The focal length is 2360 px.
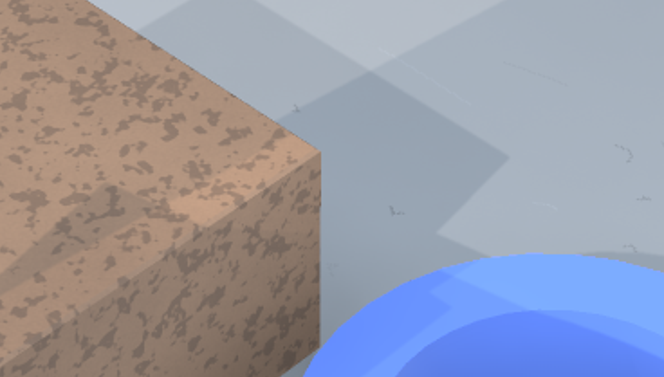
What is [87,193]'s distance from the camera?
0.470 m

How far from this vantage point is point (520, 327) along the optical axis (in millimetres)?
497

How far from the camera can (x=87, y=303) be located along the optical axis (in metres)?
0.448

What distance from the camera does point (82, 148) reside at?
1.574ft

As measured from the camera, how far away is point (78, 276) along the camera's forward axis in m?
0.452

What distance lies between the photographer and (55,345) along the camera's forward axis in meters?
0.445

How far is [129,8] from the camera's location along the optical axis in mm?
609

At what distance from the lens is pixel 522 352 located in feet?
1.650

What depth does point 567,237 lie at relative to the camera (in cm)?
54.6
